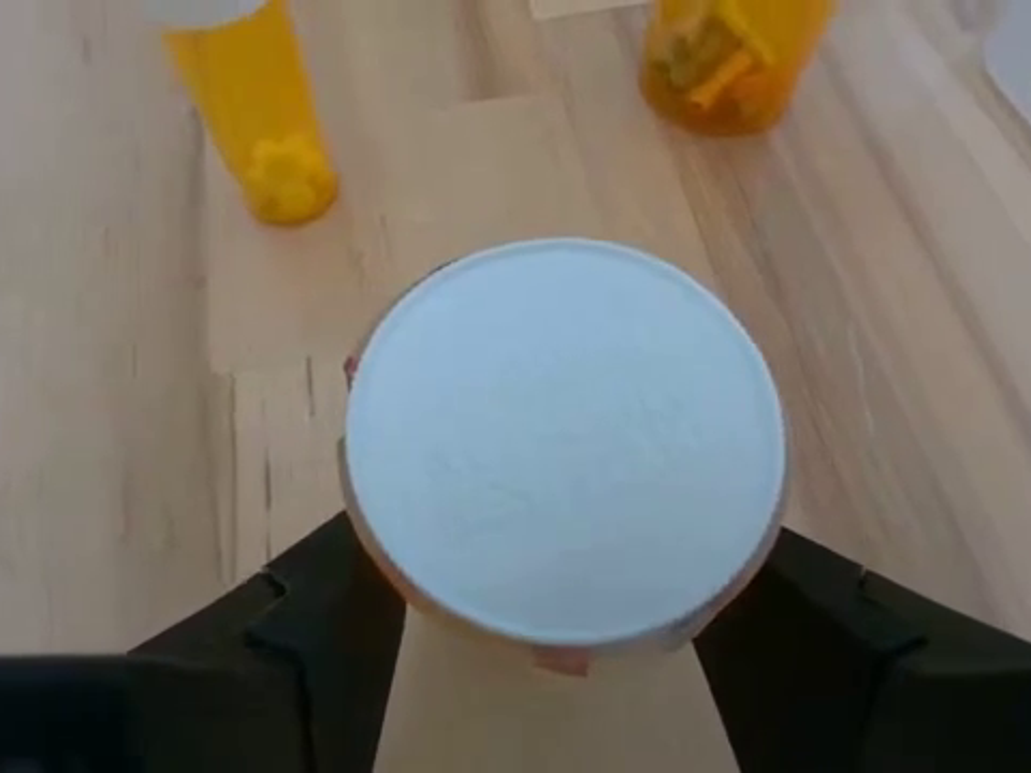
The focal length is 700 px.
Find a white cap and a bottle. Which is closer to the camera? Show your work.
White cap: at (565, 419), depth ~ 6.9 cm
Bottle: at (729, 46), depth ~ 15.3 cm
Comparison: 6.9 < 15.3
Answer: white cap
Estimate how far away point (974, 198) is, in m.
0.163
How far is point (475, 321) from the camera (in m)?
0.074
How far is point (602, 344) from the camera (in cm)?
7.3
